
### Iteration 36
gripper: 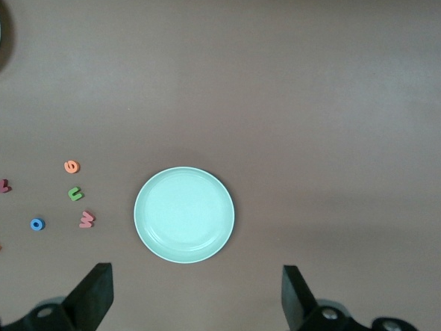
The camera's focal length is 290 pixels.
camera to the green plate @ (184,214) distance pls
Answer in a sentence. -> I'd say 58.9 centimeters.
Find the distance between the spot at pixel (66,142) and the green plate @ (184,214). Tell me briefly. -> Close to 27.6 centimeters.
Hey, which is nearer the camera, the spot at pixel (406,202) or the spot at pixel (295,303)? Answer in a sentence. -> Pretty sure it's the spot at pixel (295,303).

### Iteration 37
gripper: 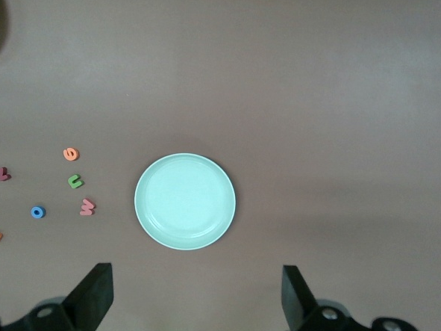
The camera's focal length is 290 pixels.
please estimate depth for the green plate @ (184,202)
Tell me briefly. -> Roughly 58.7 centimeters.
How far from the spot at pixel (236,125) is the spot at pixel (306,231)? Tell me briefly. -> 26.5 centimeters or so.

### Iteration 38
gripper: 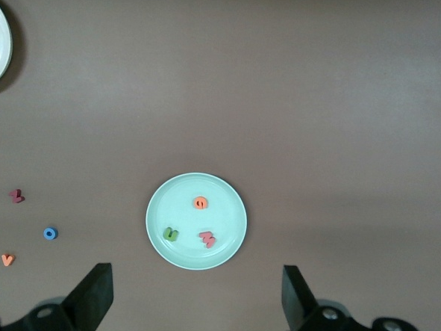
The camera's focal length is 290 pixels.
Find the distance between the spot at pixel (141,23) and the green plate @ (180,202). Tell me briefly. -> approx 35.2 centimeters
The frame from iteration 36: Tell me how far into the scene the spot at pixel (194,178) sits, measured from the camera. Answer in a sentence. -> I'd say 57.4 centimeters.
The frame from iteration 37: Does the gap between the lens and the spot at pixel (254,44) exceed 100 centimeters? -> no
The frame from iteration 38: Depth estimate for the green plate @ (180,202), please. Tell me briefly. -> 58.0 centimeters or so.
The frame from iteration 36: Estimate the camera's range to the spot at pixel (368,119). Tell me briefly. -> Roughly 56.1 centimeters.
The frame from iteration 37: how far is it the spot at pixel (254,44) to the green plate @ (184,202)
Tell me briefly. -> Around 33.2 centimeters.
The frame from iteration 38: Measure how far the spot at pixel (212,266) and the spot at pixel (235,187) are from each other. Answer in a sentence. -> I get 16.6 centimeters.
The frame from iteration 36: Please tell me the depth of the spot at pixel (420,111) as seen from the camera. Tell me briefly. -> Estimated at 55.7 centimeters.
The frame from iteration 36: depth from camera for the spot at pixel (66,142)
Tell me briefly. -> Roughly 57.6 centimeters.
